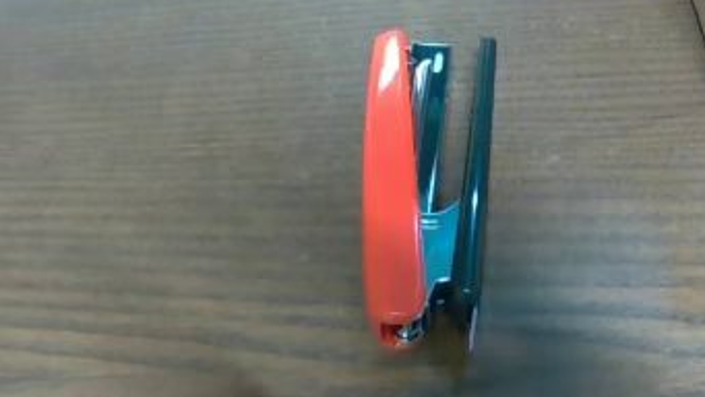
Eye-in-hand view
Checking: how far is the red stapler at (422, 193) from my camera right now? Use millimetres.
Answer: Roughly 192 mm
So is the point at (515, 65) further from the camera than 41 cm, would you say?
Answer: Nope
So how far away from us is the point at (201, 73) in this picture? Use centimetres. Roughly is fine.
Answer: Roughly 25 cm
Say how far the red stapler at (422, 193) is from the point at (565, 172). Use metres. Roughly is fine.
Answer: Roughly 0.05 m
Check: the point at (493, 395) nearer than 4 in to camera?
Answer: Nope
